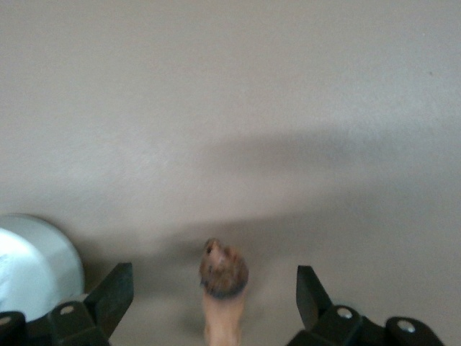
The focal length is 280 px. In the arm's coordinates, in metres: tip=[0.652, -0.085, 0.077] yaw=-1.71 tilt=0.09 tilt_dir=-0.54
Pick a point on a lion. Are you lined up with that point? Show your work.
Lion: at (224, 270)
Spot straight below the gripper: (216, 271)
Offset right in the image ~ 0.005 m
Offset up in the image ~ 0.000 m
Image right, in the arm's axes = (cos(yaw), sin(yaw)) = (cos(-1.71), sin(-1.71)) = (-0.139, -0.990)
Image up, in the arm's axes = (-sin(yaw), cos(yaw)) = (0.990, -0.139)
Move = offset right * image right + offset up * image up = 0.005 * (-0.139, -0.990) + 0.000 * (0.990, -0.139) = (-0.001, -0.005) m
Goal = tip + move = (0.652, -0.085) + (-0.001, -0.005) = (0.651, -0.090) m
Distance to move = sqrt((-0.001)**2 + (-0.005)**2) = 0.005 m
Lined up (within 0.02 m)? 0.005 < 0.02, so yes
